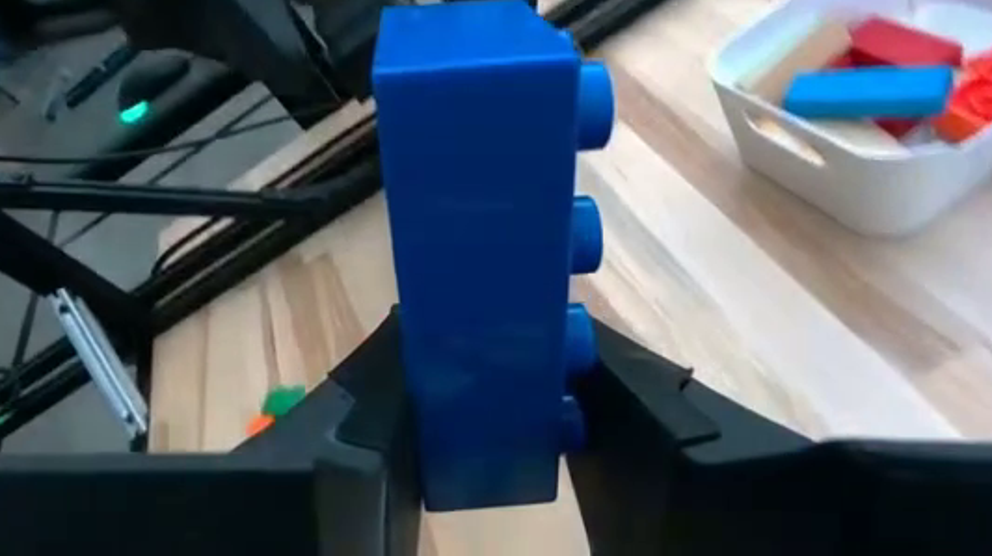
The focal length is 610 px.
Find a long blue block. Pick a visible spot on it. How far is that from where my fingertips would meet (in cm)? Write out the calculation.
Where the fingertips would meet: pixel (491, 328), depth ≈ 10.9 cm
Long blue block: pixel (864, 92), depth ≈ 34.7 cm
Forward = object depth - fingertip depth = 34.7 - 10.9 = 23.8 cm
Right of the fingertips ≈ 24.0 cm
Down from the fingertips ≈ -9.6 cm
Straight-line distance = √(forward² + right² + down²) = √(23.8² + 24.0² + (-9.6)²) = 35.1 cm
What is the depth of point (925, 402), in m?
0.29
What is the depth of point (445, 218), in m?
0.07
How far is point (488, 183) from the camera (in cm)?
6.8
